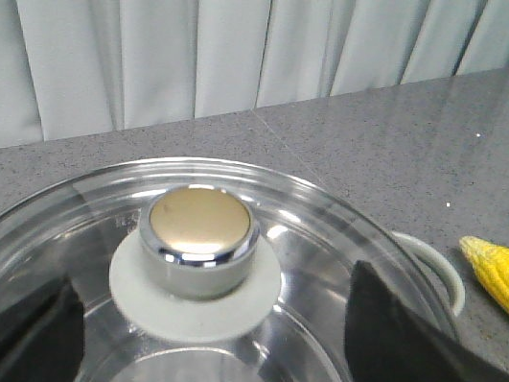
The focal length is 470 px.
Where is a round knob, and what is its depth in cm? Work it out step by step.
Pixel: (197, 229)
Endpoints: (145, 249), (258, 233)
Apparent size = sqrt((258 - 145)^2 + (249 - 233)^2) = 114 px
Actual size: about 4.2 cm
Depth = focal length * actual size / apparent size = 470 * 4.2 / 114 = 17.3 cm
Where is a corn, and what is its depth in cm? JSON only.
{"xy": [504, 271], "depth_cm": 39.7}
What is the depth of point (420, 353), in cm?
8.4
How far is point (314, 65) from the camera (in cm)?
66.4
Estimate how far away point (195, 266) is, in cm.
16.3
